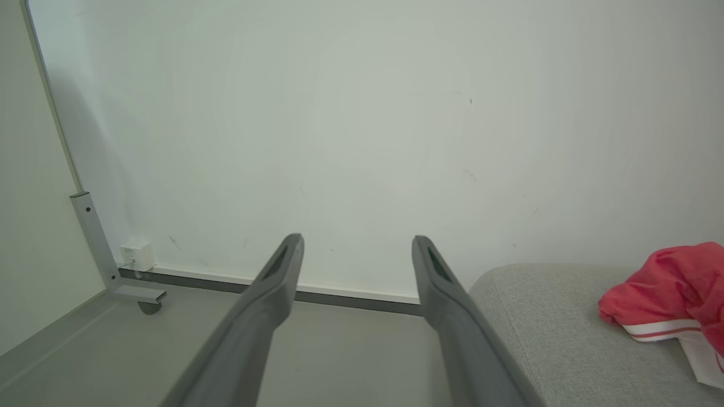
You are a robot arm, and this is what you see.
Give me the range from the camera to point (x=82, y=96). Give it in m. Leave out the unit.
0.753

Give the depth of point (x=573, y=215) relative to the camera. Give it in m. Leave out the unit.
0.635

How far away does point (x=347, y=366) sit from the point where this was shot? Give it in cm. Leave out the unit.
67.3

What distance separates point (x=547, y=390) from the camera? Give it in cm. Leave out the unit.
26.6

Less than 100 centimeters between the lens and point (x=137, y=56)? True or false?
true

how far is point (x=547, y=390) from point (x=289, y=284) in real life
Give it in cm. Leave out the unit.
31.1

